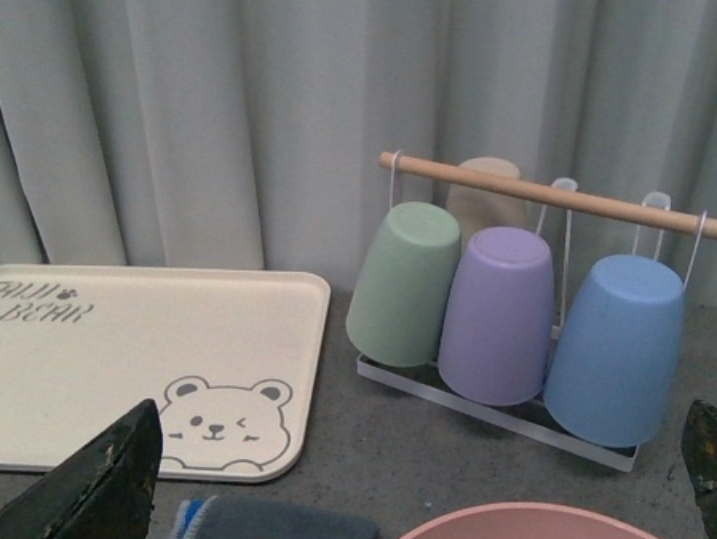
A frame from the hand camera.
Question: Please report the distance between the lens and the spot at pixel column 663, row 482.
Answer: Close to 44.4 cm.

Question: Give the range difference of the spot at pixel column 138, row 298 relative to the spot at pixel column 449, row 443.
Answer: It's 16.9 cm farther away.

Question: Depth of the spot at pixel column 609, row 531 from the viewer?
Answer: 29.5 cm.

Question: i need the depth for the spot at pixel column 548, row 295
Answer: Estimated at 40.4 cm.

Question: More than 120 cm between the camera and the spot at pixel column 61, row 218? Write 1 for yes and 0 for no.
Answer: 0

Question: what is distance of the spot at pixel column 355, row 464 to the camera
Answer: The spot at pixel column 355, row 464 sits about 46.0 cm away.

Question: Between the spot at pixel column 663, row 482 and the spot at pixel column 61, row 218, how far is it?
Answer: It's about 58.1 cm.

